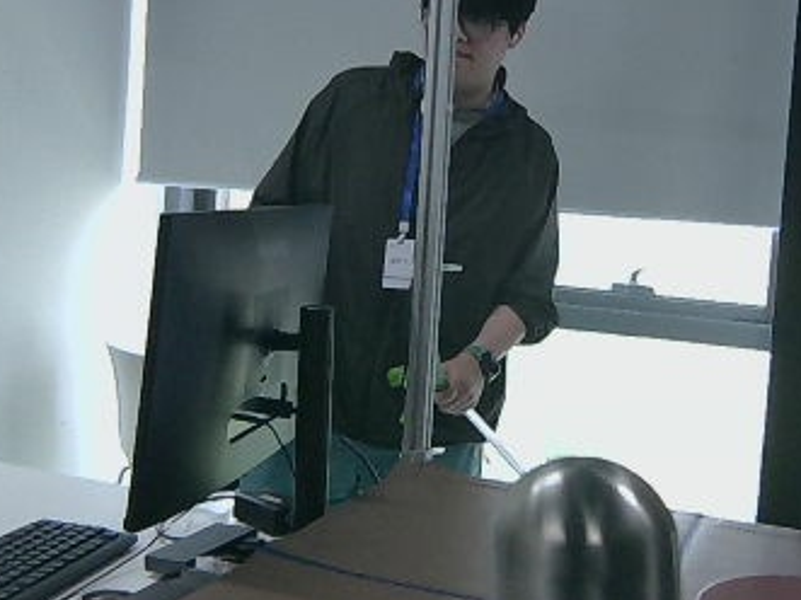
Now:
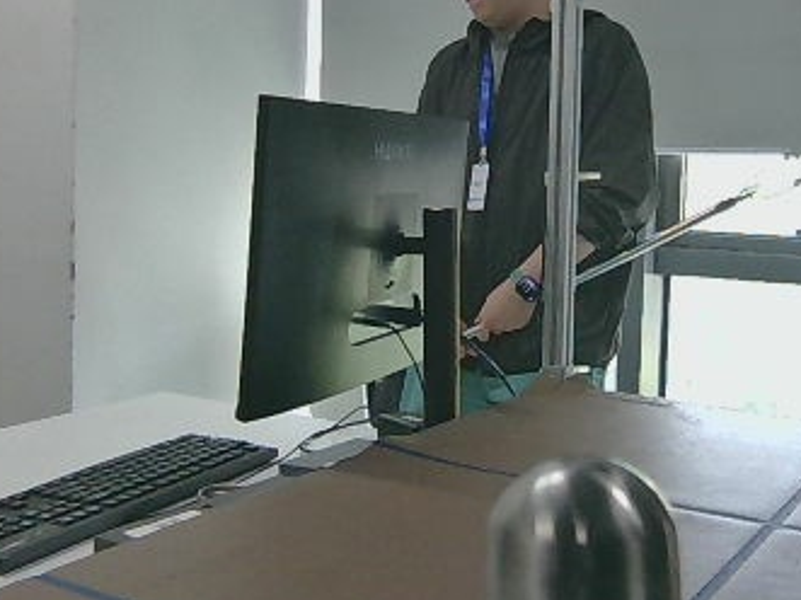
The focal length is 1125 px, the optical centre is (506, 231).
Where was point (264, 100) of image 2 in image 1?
[167, 213]
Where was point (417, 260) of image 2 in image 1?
[291, 355]
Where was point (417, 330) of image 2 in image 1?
[288, 421]
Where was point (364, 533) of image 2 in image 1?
out of view
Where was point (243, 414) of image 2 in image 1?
[130, 526]
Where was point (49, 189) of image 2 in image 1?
out of view
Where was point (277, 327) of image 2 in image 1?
[164, 438]
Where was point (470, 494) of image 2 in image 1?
out of view
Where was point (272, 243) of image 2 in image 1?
[164, 358]
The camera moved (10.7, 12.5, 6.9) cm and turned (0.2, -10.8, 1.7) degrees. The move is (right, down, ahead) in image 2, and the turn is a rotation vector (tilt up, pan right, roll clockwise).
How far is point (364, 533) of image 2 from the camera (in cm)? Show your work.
Match in image 1: out of view, so can't triangulate
Depth by eye ~ 87.6 cm
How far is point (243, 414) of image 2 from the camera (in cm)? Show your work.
Match in image 1: (130, 526)
Lens distortion: small
With the camera's turn undone = (130, 526) rotated by (-0.2, 10.8, -1.7) degrees = (362, 525)
Parallax in x = 362 - 243 = 119 px
Pixels from centre = 362 - 506 = -144 px
Depth = (focal length * move right - pixels from centre * move ahead) / parallax = (1125 * 10.7 - (-144) * 6.9) / 119 = (12037.5 - (-993.6)) / 119 = 13031.1 / 119 = 109.5 cm
